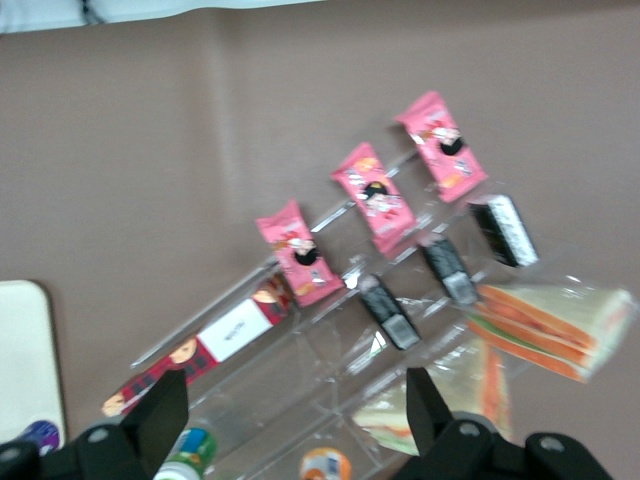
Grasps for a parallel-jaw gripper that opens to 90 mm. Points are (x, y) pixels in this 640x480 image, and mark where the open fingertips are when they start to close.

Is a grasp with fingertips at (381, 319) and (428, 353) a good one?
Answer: No

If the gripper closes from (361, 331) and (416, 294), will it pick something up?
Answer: Yes

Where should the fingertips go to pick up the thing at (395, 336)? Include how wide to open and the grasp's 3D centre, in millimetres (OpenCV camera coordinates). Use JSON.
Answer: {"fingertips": [[366, 323], [406, 295]], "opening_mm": 53, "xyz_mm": [67, 75, 418]}

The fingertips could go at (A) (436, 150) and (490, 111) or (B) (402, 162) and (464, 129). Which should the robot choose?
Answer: B

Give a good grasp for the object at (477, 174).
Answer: [[409, 170], [462, 130]]

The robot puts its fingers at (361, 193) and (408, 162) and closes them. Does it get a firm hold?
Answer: No

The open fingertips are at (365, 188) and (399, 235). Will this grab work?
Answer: No

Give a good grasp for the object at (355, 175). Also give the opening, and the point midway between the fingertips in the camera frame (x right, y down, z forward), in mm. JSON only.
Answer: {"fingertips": [[351, 213], [397, 182]], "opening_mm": 69, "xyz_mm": [63, -53, 484]}

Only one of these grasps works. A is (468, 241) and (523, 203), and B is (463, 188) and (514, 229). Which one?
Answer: A

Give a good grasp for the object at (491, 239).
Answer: [[476, 242], [524, 219]]

